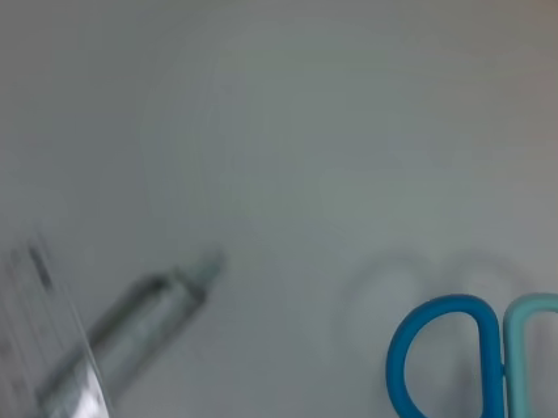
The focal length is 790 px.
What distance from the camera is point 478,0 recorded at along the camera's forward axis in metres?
0.220

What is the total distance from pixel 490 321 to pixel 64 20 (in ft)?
0.473

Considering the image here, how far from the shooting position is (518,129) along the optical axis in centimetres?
21.3

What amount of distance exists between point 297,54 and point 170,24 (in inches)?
1.48

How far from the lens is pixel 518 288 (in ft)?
0.675

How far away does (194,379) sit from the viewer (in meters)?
0.210

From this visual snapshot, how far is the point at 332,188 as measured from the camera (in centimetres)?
21.5

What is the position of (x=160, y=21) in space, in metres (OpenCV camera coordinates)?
(-0.034, -0.053, 0.228)

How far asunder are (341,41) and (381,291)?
7.1 cm

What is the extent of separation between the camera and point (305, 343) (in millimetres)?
209

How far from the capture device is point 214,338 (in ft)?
0.692

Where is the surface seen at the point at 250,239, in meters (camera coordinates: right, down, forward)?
(-0.008, 0.008, 0.215)

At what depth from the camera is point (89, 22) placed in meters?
0.230

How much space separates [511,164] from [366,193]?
0.040 meters

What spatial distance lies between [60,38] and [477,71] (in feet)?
0.387

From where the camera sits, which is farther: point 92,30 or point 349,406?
point 92,30

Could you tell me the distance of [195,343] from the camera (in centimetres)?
21.1

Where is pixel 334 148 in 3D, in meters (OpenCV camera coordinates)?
(0.015, -0.017, 0.217)

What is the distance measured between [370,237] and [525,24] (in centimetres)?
7.4
